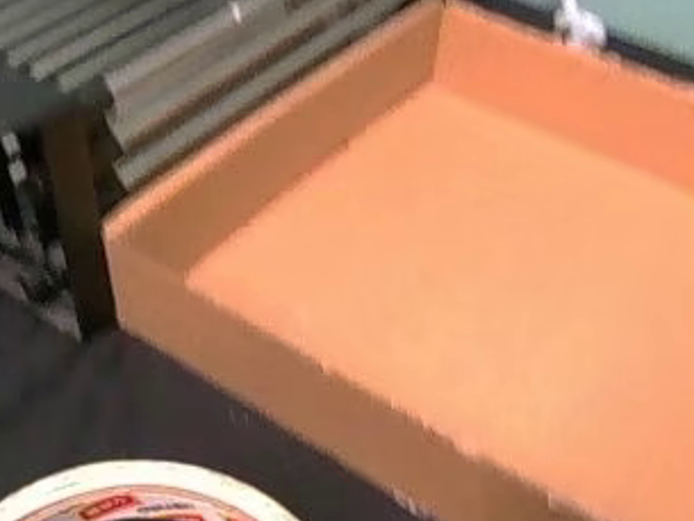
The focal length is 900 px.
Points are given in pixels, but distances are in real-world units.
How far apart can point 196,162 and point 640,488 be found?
0.169m

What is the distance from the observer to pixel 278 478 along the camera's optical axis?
250 mm

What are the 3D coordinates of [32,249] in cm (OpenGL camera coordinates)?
(-9.8, 0.3, -27.9)

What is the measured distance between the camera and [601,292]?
316 millimetres

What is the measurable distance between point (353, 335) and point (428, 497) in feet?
0.236

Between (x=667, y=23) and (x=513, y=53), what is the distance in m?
0.116

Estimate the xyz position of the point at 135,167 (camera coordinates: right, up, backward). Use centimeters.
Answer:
(-6.5, 2.8, -27.6)

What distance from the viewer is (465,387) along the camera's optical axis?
0.916 ft

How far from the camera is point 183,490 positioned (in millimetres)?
185

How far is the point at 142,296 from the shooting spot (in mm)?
271

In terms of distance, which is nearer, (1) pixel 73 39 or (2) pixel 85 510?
(2) pixel 85 510

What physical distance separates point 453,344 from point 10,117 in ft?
0.496

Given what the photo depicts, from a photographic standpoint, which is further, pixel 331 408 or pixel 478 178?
pixel 478 178

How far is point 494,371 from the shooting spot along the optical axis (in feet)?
0.935

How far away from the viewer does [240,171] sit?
0.311 meters

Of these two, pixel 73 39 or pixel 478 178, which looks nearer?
pixel 478 178

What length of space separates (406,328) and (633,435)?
0.079 m

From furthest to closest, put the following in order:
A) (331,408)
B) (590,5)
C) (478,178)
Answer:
(590,5)
(478,178)
(331,408)

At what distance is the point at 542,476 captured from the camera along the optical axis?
0.256 metres

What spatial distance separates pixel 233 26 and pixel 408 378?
0.125m

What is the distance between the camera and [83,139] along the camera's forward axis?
242 millimetres

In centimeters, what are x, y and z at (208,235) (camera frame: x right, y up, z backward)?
(-4.8, 0.8, -31.0)

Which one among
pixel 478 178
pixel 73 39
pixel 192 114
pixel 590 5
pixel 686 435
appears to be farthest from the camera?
pixel 590 5
